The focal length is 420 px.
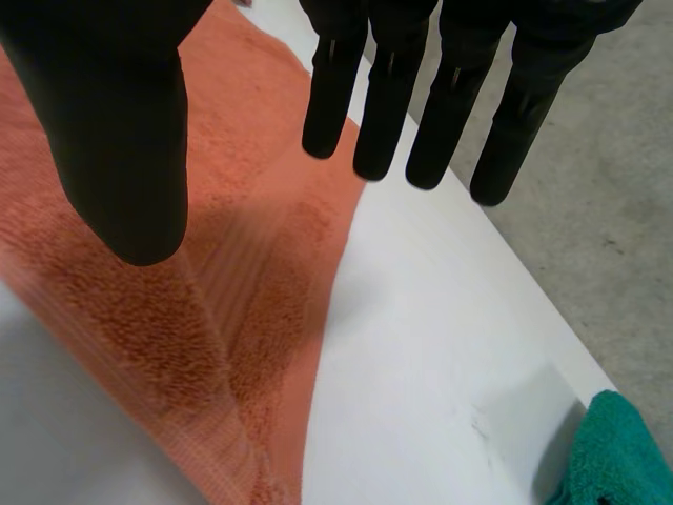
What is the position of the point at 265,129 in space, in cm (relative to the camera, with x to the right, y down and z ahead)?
(-4.7, -8.4, 29.2)

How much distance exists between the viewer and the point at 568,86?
532 millimetres

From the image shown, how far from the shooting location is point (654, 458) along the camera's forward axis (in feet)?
1.089

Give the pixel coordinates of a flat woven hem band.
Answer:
[215, 315]

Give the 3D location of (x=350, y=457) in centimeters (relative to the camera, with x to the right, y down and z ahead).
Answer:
(0.9, 10.2, 20.3)

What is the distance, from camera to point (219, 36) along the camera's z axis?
0.312 metres

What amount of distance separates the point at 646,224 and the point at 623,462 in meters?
0.370

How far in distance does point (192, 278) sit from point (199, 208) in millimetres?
45

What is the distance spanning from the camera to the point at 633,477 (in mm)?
256

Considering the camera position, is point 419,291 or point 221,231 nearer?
point 221,231

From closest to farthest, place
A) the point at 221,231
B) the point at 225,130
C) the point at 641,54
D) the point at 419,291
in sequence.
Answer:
the point at 221,231 < the point at 225,130 < the point at 419,291 < the point at 641,54

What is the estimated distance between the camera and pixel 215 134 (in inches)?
9.99

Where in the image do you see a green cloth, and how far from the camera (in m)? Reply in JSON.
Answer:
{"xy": [619, 451], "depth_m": 0.285}

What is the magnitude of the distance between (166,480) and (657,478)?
359mm

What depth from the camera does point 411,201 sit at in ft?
1.360

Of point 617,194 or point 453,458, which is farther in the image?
point 617,194

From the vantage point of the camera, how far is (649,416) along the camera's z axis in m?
0.566

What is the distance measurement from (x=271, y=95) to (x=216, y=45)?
5.2 cm

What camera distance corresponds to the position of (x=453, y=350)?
0.309 metres
